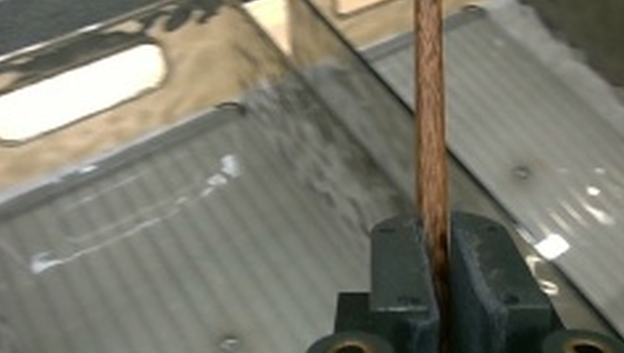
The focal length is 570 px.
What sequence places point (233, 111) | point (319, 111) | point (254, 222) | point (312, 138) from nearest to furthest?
point (319, 111) → point (312, 138) → point (254, 222) → point (233, 111)

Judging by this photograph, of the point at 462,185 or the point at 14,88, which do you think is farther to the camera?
the point at 14,88

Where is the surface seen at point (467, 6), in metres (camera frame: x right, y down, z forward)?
(0.107, -0.116, 0.392)

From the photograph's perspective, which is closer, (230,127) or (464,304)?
(464,304)

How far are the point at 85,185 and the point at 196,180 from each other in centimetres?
5.5

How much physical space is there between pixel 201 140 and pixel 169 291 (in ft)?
0.298

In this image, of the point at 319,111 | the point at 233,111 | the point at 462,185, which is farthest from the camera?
the point at 233,111

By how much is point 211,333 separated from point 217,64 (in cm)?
14.3

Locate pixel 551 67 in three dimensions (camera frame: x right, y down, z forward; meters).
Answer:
(0.155, -0.071, 0.359)

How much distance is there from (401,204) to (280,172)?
107mm

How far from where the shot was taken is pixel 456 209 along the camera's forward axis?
0.749ft

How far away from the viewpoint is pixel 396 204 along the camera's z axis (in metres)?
0.220

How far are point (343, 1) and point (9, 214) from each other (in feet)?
0.670

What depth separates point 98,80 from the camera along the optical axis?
29.1 centimetres

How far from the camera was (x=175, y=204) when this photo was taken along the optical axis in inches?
11.84

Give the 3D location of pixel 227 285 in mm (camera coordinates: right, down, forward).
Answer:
(-39, 52, 272)

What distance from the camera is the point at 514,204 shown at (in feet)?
0.966

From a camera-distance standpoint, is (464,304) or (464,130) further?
(464,130)

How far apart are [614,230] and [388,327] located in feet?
0.848

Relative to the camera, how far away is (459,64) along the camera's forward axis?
361 mm

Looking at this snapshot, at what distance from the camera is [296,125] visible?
10.90 inches

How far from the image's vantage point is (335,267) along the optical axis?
0.274m

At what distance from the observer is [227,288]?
0.888 feet
